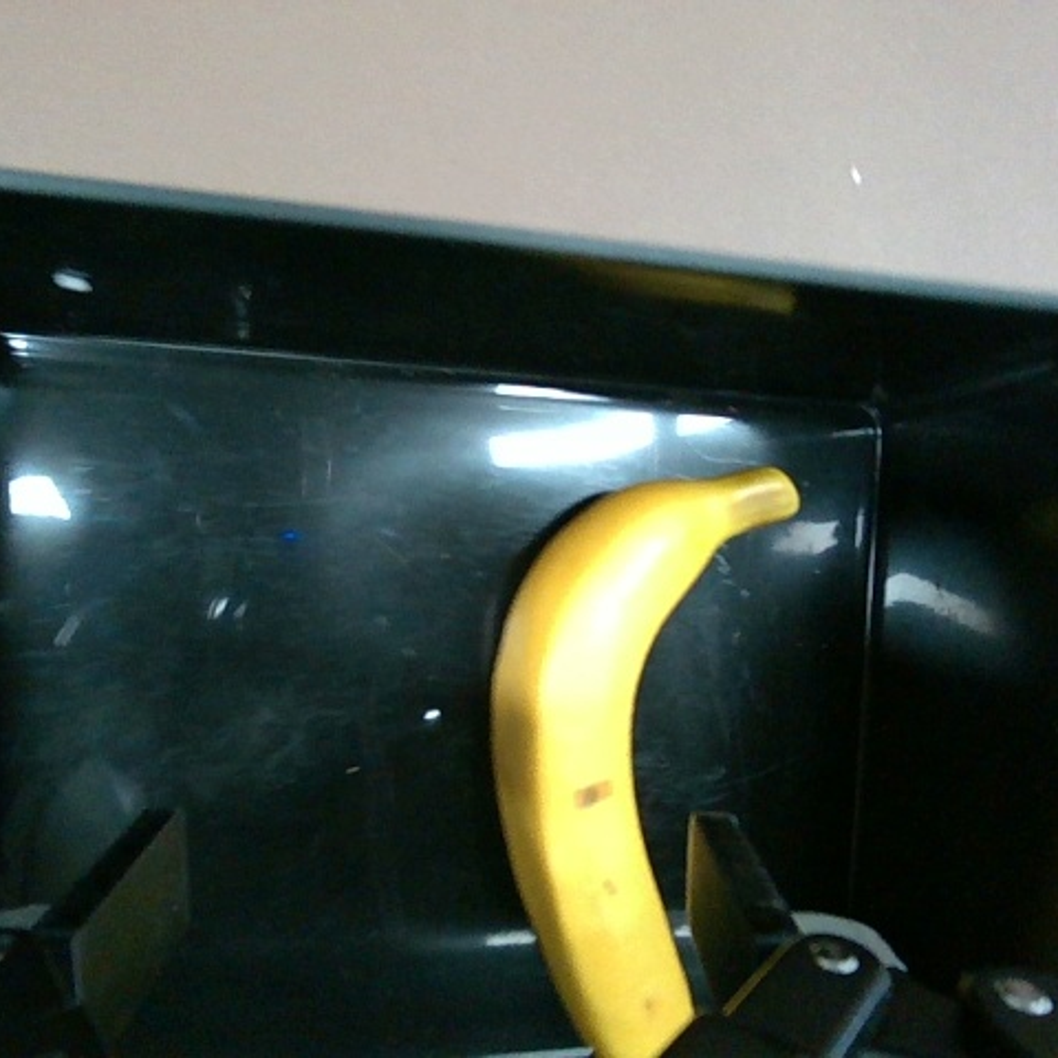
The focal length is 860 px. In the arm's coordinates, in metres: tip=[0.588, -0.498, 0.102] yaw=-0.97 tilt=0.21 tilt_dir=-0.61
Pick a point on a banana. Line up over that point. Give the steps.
Banana: at (596, 600)
Going straight down, the gripper lands at: (396, 741)
Offset right in the picture ≈ 0.053 m
Offset up in the picture ≈ 0.044 m
Picture right, in the arm's axes = (cos(yaw), sin(yaw)) = (cos(-0.97), sin(-0.97)) = (0.565, -0.825)
Picture up, in the arm's axes = (-sin(yaw), cos(yaw)) = (0.825, 0.565)
Move = offset right × picture right + offset up × picture up = 0.053 × (0.565, -0.825) + 0.044 × (0.825, 0.565) = (0.066, -0.019) m
Goal = tip + move = (0.588, -0.498) + (0.066, -0.019) = (0.654, -0.517) m
Length of the move = √(0.066² + (-0.019)²) = 0.069 m
Lined up to begin with (within 0.02 m)? 0.069 ≥ 0.02, so no
